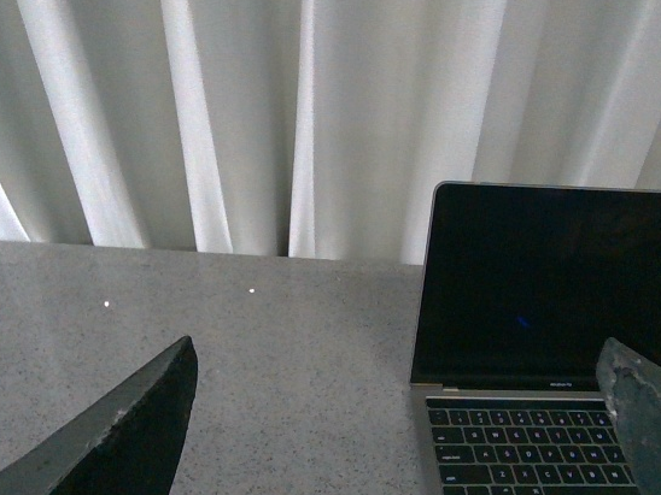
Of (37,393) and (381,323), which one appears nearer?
(37,393)

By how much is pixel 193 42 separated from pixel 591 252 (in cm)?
42.7

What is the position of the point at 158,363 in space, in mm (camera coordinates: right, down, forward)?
(-31, 21, 87)

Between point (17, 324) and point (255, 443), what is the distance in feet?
1.028

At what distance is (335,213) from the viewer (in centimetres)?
62.3

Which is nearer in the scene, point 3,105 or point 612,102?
point 612,102

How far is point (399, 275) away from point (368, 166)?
0.484 feet

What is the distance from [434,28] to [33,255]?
580mm

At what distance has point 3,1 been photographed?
1.772ft

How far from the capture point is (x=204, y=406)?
43.7 centimetres

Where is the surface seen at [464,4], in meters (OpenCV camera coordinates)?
(0.134, -0.243, 0.476)

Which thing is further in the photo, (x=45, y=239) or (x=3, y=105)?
(x=45, y=239)

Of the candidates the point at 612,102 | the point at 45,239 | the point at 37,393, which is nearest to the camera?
the point at 37,393

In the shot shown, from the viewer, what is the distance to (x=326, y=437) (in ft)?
1.342

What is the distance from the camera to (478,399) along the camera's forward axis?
44.6 cm

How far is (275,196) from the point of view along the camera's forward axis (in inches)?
25.10

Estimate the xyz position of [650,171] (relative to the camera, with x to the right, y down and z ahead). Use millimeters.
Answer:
(406, -97, 592)

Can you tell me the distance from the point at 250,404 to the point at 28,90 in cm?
47.4

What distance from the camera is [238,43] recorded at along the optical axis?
20.15 inches

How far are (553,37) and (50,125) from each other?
1.986 feet

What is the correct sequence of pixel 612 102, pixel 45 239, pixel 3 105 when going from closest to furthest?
pixel 612 102
pixel 3 105
pixel 45 239

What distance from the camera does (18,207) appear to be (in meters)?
0.654

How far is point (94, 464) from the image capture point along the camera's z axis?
0.218 ft
